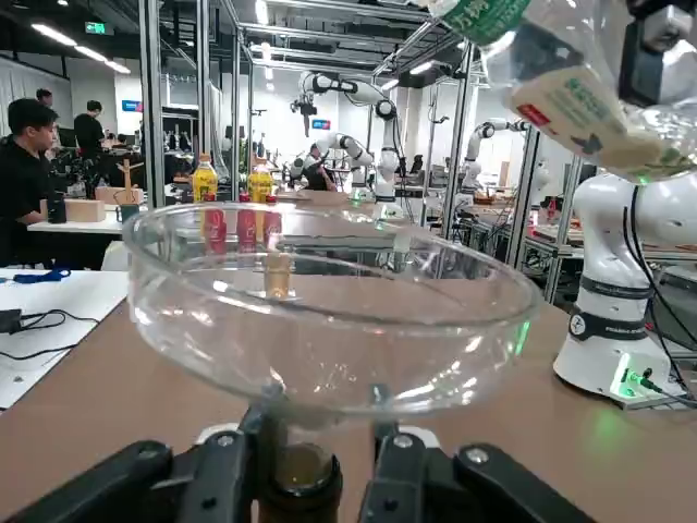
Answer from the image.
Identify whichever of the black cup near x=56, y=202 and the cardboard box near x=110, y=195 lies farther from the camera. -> cardboard box
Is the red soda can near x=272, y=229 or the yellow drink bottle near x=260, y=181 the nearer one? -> red soda can
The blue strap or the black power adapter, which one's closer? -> black power adapter
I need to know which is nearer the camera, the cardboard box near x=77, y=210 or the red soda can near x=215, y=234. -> red soda can
